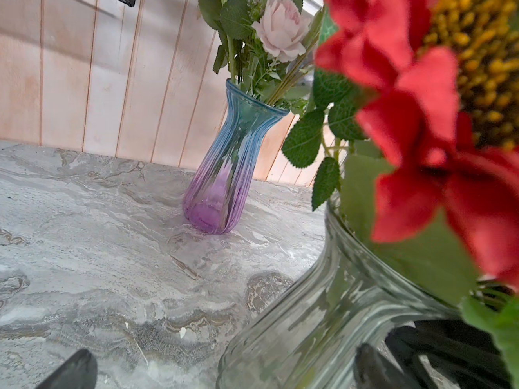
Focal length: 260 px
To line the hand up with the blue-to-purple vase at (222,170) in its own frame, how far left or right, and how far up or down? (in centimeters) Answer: left by 0.3 cm and down by 4.7 cm
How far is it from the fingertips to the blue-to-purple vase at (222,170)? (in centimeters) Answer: 32.8 cm
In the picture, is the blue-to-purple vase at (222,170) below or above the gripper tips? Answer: above
